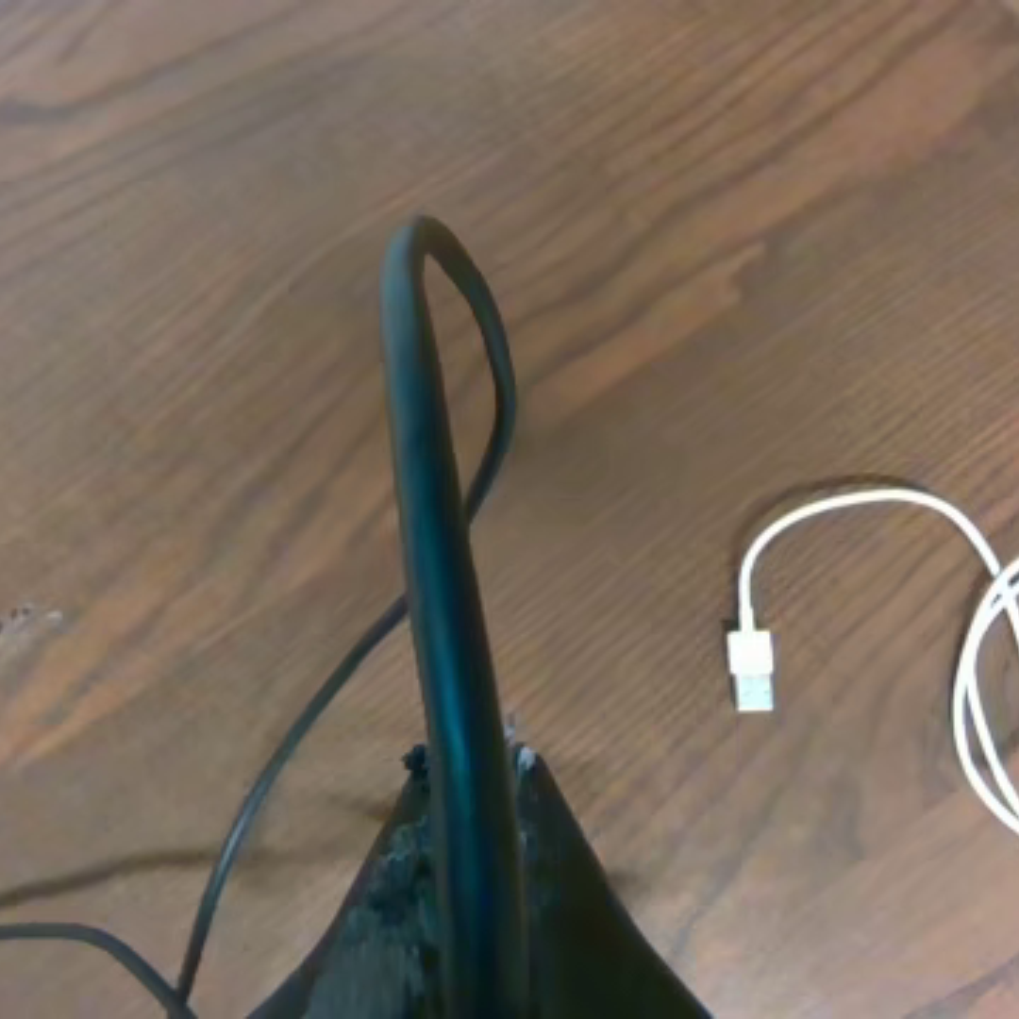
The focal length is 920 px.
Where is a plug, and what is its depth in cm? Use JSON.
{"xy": [748, 641], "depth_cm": 30.6}
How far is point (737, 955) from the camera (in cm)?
28.4
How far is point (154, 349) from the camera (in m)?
0.377
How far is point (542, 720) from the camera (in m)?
0.313
